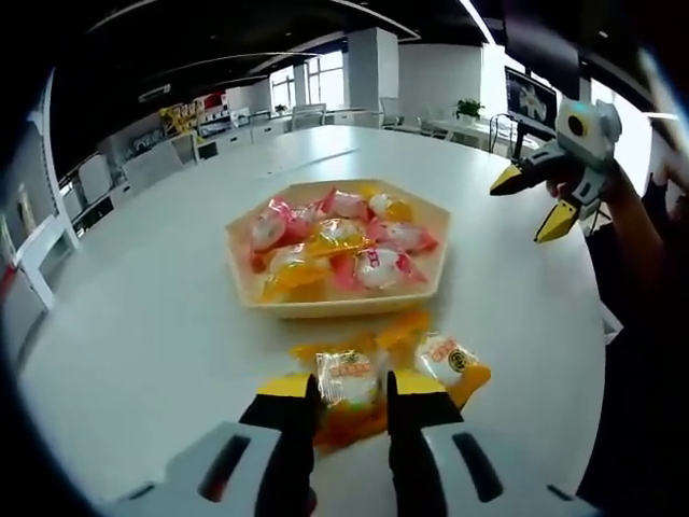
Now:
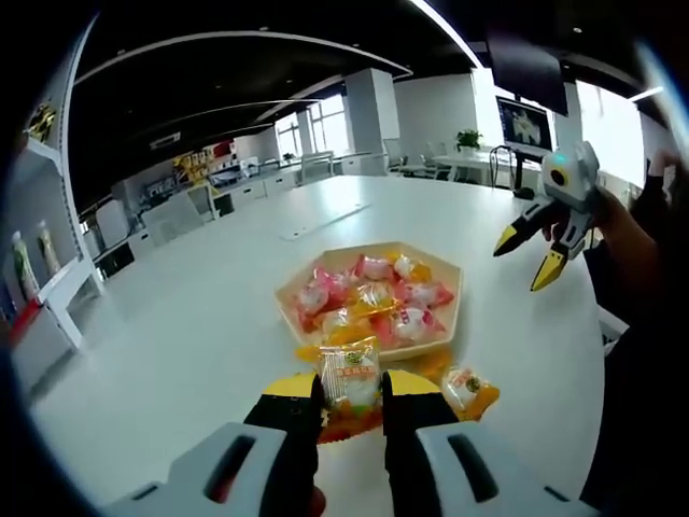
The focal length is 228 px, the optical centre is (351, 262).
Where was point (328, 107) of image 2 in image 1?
[327, 62]
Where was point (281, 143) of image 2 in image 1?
[274, 96]
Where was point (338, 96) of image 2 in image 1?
[338, 52]
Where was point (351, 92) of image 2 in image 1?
[352, 49]
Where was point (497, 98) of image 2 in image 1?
[506, 68]
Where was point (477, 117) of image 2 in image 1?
[481, 91]
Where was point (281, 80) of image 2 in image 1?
[280, 32]
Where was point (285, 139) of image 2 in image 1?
[279, 92]
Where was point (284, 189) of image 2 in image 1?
[271, 136]
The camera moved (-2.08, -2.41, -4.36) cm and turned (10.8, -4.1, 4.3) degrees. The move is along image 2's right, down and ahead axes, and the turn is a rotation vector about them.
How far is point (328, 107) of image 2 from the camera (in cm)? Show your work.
In image 1: (327, 62)
Lens distortion: too large to triangulate
Depth by eye ~ 486.0 cm
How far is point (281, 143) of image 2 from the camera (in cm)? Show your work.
In image 1: (274, 96)
Lens distortion: too large to triangulate
Depth by eye ~ 609.7 cm
